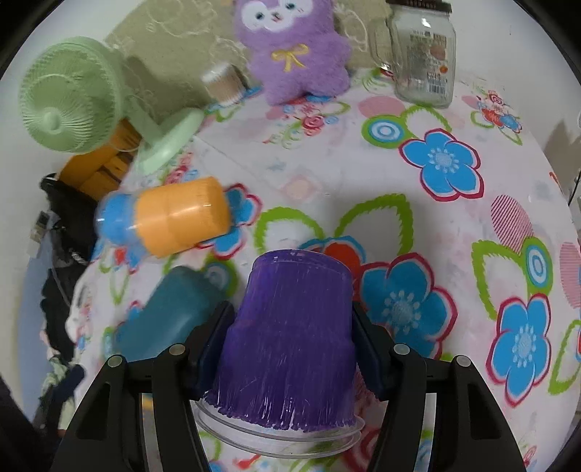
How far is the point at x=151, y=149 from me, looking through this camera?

0.320 metres

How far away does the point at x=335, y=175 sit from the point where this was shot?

0.187 metres

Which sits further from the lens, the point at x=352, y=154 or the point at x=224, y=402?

the point at x=352, y=154

